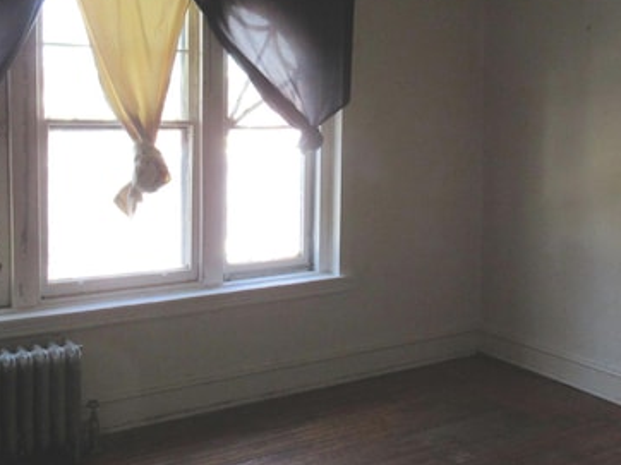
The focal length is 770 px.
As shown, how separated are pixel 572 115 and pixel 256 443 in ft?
7.98

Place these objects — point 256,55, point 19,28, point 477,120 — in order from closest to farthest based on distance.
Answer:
point 19,28
point 256,55
point 477,120

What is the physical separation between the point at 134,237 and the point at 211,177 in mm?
487

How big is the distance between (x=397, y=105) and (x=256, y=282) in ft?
4.35

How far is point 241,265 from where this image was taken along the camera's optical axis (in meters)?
4.21

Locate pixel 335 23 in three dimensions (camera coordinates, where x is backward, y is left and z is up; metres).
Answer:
(-4.15, -0.14, 1.15)

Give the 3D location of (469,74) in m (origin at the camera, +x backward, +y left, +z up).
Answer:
(-4.75, -1.00, 1.00)

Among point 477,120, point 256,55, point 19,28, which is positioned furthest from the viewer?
point 477,120

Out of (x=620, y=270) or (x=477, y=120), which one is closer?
(x=620, y=270)

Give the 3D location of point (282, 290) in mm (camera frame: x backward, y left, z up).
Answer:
(-4203, 150, -310)

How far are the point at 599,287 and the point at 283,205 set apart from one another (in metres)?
1.79

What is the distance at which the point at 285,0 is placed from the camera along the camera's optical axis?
398 cm

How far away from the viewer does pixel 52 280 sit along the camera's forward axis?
146 inches

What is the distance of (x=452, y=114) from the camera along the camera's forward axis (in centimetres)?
471

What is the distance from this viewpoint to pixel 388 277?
4.61 metres

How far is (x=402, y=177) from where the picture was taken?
4581 mm

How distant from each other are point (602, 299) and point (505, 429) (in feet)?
3.06

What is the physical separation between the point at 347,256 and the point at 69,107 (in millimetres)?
1725

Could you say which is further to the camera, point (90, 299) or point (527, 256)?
point (527, 256)

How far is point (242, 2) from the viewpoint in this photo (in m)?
3.86

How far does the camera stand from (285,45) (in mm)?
4014

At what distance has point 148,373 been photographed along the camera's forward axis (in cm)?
390

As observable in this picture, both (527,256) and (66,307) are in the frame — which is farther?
(527,256)
